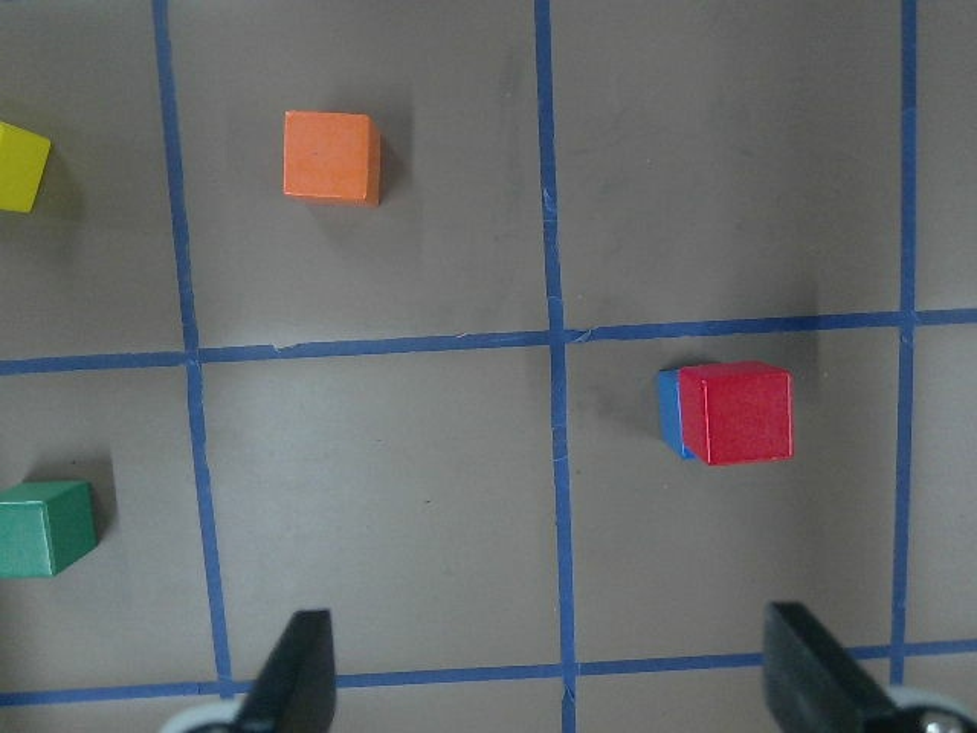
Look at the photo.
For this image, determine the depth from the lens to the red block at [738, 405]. about 38.5 centimeters
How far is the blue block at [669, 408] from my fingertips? about 31.4 centimeters
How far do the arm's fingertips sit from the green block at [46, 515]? about 40.7 centimeters
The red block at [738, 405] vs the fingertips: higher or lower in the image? higher
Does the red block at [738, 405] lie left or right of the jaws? right
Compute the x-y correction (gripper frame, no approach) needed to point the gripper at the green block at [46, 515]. 29.2 centimeters to the left, then 6.1 centimeters down
